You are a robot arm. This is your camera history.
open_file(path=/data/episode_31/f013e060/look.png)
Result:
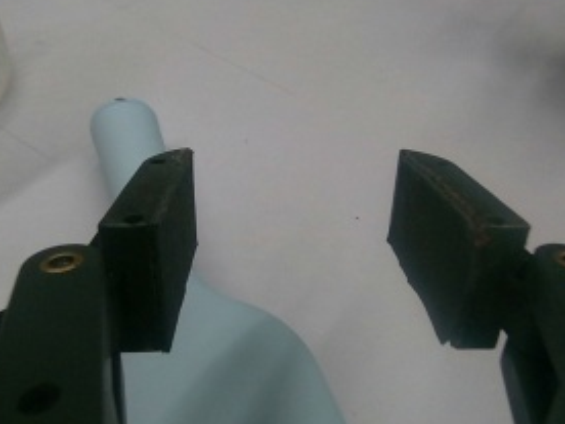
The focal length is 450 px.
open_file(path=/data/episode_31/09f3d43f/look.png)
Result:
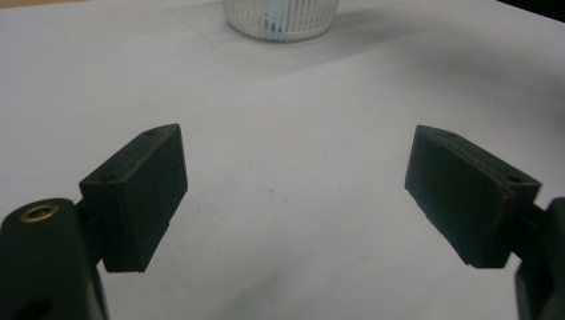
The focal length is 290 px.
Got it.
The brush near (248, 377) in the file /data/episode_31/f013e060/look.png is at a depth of 5.0 inches.
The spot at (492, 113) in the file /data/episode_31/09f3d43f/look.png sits 10.3 inches from the camera.
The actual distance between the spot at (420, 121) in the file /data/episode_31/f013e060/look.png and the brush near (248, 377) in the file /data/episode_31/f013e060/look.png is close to 7.6 inches.
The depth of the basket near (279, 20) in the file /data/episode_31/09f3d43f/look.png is 11.1 inches.
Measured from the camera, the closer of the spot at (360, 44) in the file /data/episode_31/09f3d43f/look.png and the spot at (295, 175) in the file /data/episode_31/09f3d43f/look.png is the spot at (295, 175) in the file /data/episode_31/09f3d43f/look.png.
